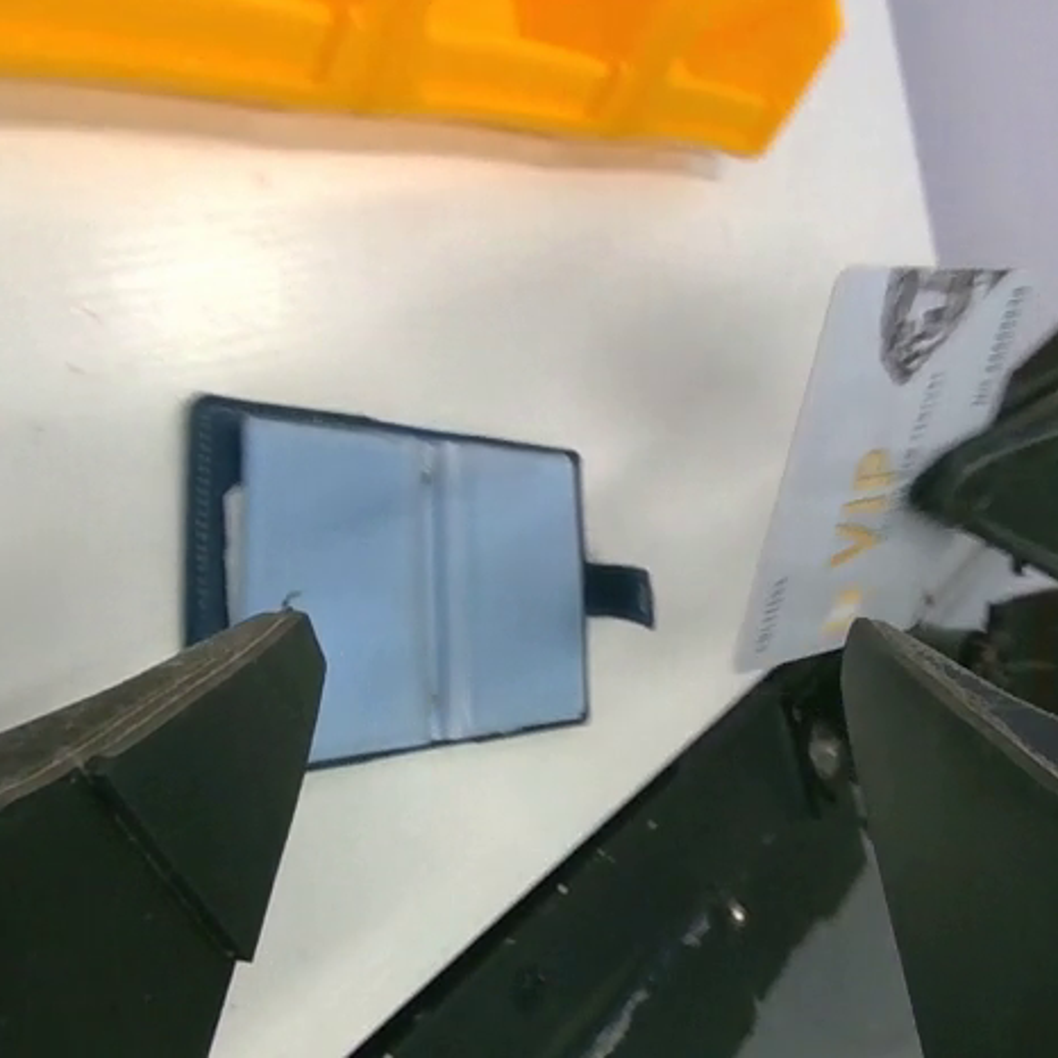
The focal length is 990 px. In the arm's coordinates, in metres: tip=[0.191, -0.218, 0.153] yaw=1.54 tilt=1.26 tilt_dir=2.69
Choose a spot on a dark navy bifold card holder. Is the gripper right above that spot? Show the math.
Dark navy bifold card holder: pixel (398, 530)
Where the gripper would land: (119, 650)
Offset right in the image ≈ 0.079 m
Offset up in the image ≈ 0.039 m
Image right, in the arm's axes = (cos(yaw), sin(yaw)) = (cos(1.54), sin(1.54)) = (0.031, 1.000)
Image up, in the arm's axes = (-sin(yaw), cos(yaw)) = (-1.000, 0.031)
Move = offset right * image right + offset up * image up = 0.079 * (0.031, 1.000) + 0.039 * (-1.000, 0.031) = (-0.037, 0.080) m
Target = tip + move = (0.191, -0.218) + (-0.037, 0.080) = (0.154, -0.138) m
Distance to move = sqrt((-0.037)^2 + 0.080^2) = 0.088 m
Lined up (within 0.02 m)? 0.088 >= 0.02, so no
